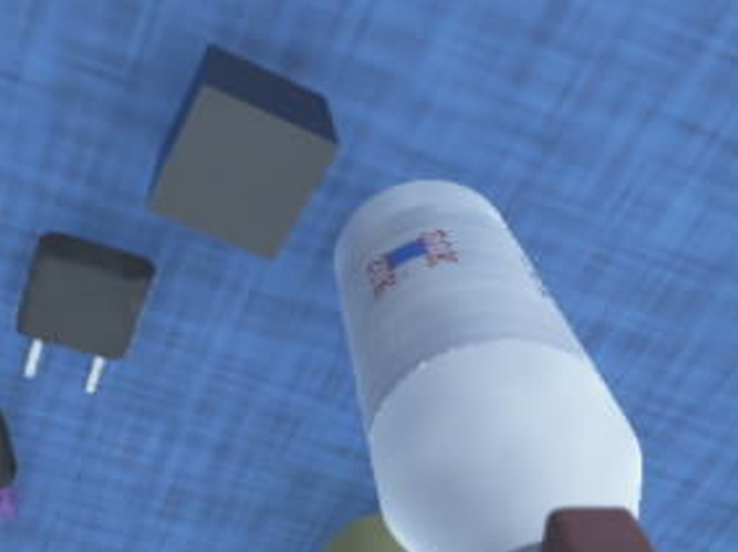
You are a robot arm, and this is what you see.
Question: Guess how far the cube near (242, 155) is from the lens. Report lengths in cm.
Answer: 18.5

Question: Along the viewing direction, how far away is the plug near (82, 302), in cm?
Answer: 22.3

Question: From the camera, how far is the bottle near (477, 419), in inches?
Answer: 6.1

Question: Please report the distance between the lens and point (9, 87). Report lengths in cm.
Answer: 20.2

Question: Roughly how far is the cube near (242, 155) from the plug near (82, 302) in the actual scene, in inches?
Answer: 2.9

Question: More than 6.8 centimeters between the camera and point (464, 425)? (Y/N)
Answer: Y

